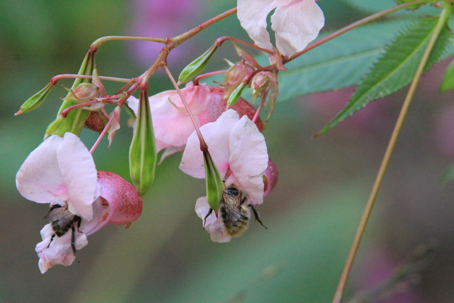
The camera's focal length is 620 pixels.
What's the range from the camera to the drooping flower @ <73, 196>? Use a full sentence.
Measured from the camera, the drooping flower @ <73, 196> is 139 mm away.
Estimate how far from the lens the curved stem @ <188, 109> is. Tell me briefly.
The curved stem @ <188, 109> is at a depth of 145 mm.
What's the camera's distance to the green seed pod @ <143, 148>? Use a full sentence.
The image puts the green seed pod @ <143, 148> at a depth of 140 mm.
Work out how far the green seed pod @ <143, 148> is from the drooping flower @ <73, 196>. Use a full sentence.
distance from the green seed pod @ <143, 148> to the drooping flower @ <73, 196> is roughly 19 mm
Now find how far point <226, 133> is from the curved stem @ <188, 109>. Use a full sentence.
The distance from the curved stem @ <188, 109> to point <226, 133> is 12 mm.
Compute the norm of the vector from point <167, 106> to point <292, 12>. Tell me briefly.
The estimated distance from point <292, 12> to point <167, 106> is 45 mm.
